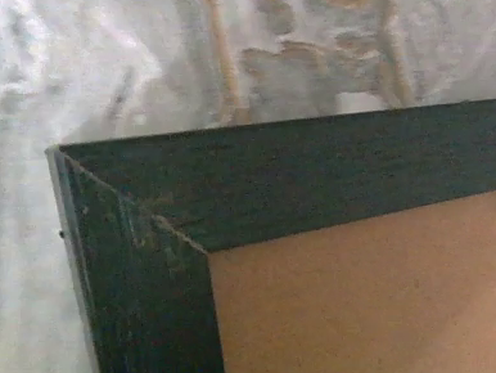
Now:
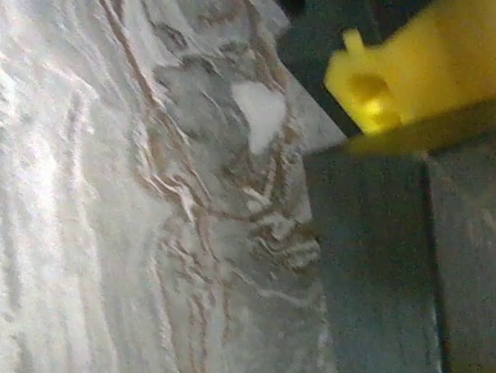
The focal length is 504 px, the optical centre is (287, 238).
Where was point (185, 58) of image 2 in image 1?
[288, 44]
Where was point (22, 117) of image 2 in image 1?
[49, 84]
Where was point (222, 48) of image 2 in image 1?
[339, 39]
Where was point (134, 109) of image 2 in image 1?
[206, 102]
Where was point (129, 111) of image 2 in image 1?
[199, 102]
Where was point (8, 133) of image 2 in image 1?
[24, 103]
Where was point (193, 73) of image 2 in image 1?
[294, 67]
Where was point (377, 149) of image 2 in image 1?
moved
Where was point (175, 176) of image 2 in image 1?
hidden
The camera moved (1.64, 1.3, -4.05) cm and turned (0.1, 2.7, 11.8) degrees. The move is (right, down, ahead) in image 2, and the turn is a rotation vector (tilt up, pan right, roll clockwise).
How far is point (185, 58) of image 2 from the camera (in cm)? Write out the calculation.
Same point in image 1: (288, 44)
Lens distortion: small
With the camera's turn undone = (288, 44) rotated by (-0.1, -2.7, -11.8) degrees = (225, 51)
Disparity in x = 225 − 185 = 40 px
Pixels from centre = 225 − 287 = -62 px
Depth = (focal length × move right − pixels from centre × move ahead) ÷ disparity = (504 × 1.64 − (-62) × (-4.05)) ÷ 40 = (826.56 − 251.1) ÷ 40 = 575.46 ÷ 40 = 14.4 cm
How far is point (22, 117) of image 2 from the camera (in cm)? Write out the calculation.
Same point in image 1: (49, 84)
Lens distortion: small
With the camera's turn undone = (49, 84) rotated by (-0.1, -2.7, -11.8) degrees = (-8, 137)
Disparity in x = -8 − 22 = -30 px
Pixels from centre = -8 − 287 = -295 px
Depth = (focal length × move right − pixels from centre × move ahead) ÷ disparity = (504 × 1.64 − (-295) × (-4.05)) ÷ (-30) = (826.56 − 1194.75) ÷ (-30) = -368.19 ÷ (-30) = 12.3 cm
